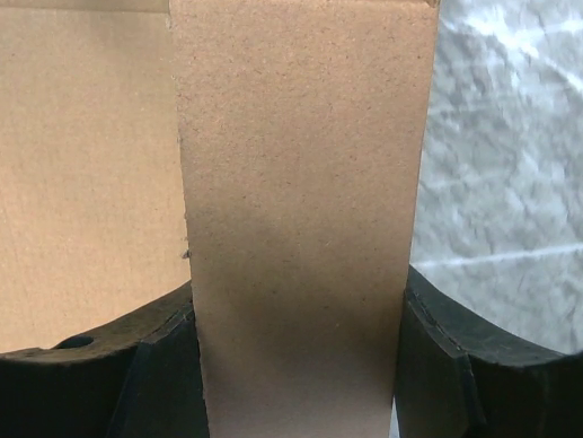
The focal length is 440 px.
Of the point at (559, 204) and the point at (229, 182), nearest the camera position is the point at (229, 182).
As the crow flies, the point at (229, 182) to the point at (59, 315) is 17.1 centimetres.
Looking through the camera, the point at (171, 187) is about 19.4 centimetres away.
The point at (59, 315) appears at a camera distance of 21.9 centimetres.
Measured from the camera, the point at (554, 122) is 19.6 centimetres away.
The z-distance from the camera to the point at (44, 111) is 18.6 centimetres.
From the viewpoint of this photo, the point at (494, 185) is 20.5 centimetres away.
